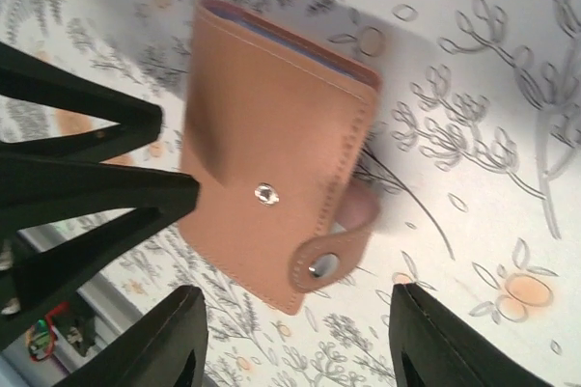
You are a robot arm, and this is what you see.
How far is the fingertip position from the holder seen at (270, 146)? Around 0.06 m.
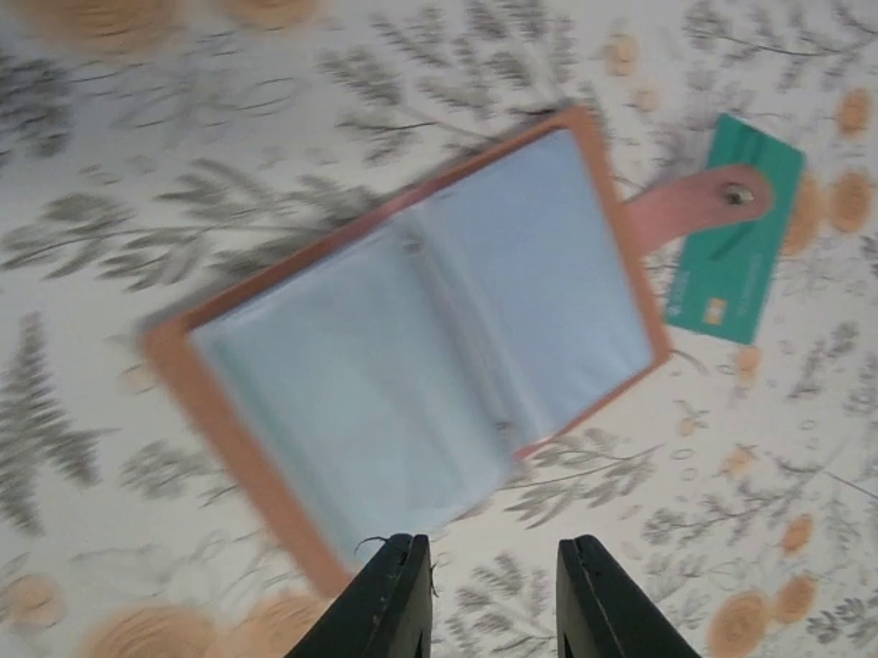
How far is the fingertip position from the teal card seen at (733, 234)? Around 0.21 m.
